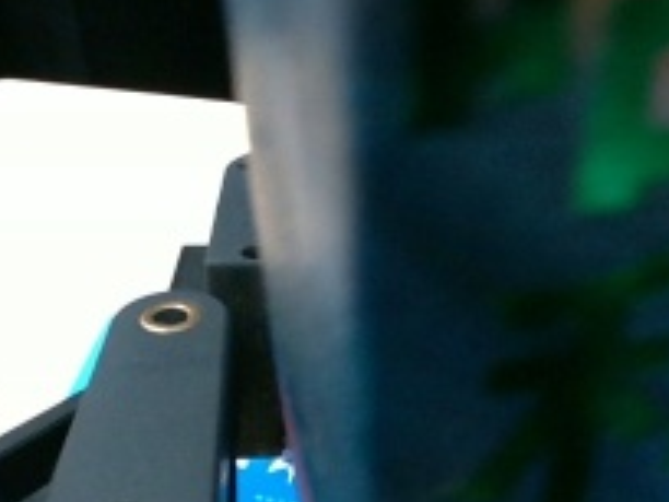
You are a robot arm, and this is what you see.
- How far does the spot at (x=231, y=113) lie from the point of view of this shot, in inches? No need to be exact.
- about 22 in
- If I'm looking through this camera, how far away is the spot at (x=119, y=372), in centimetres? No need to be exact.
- about 7 cm
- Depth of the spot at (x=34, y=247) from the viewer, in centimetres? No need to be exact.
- about 41 cm
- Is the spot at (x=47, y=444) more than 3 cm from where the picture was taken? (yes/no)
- yes
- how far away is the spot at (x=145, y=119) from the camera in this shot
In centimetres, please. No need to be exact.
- about 55 cm
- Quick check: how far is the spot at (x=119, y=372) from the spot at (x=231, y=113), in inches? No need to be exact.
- about 20 in
